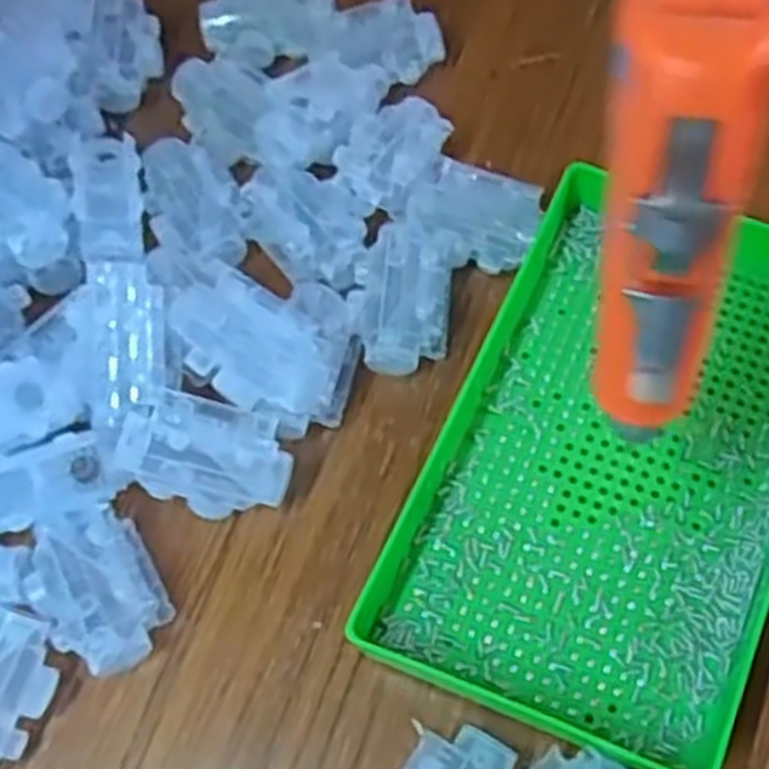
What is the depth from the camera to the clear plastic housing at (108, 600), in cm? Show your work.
Edges: (59, 514), (132, 667)
Actual size parallel to the image plane ~ 7.1 cm
Apparent size = sqrt((132 - 59)**2 + (667 - 514)**2) = 170 px
Focal length ~ 1010 px
Distance from the camera = focal length * actual size / apparent size = 1010 * 7.1 / 170 = 42.2 cm
